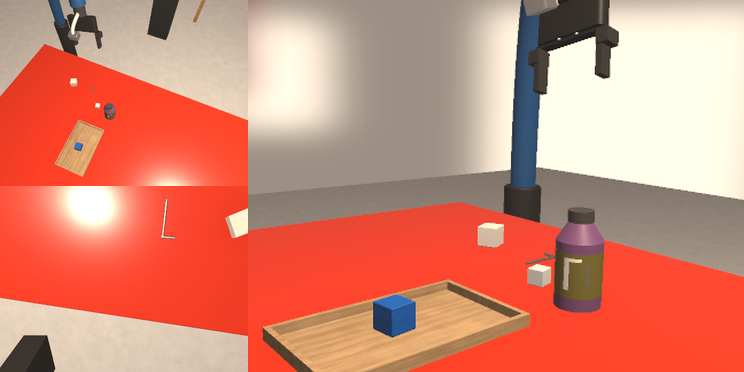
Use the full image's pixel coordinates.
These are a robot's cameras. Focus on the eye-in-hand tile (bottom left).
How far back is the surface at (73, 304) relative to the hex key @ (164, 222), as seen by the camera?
3.1in
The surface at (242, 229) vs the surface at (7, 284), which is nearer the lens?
the surface at (242, 229)
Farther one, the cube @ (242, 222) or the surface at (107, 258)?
the surface at (107, 258)
